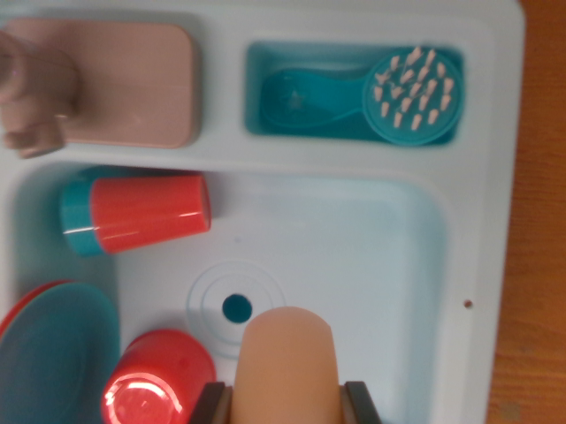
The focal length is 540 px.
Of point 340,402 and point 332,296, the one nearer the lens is point 340,402.
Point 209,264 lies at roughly 312 mm from the camera.
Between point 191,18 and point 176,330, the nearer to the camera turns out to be point 191,18.
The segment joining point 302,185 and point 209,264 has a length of 71 mm.
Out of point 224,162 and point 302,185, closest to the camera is point 224,162.
